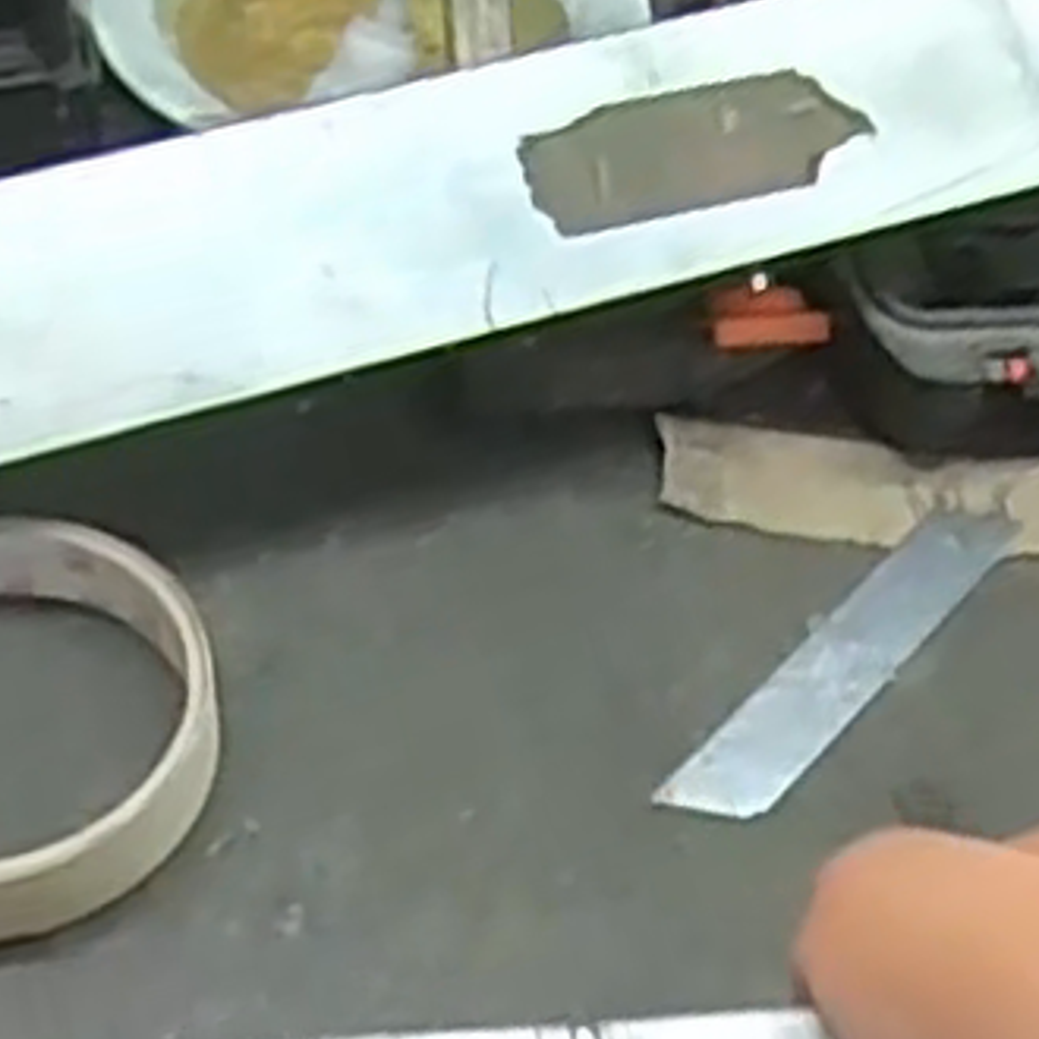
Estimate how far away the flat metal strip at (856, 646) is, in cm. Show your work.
Endpoints: (987, 512), (699, 815)
Physical size ≈ 8.3 cm
Size in pixels = √((987 - 699)² + (815 - 512)²) = 418 px
Focal length ≈ 1920 px
Depth = focal length × physical size / size in pixels = 1920 × 8.3 / 418 = 38.1 cm
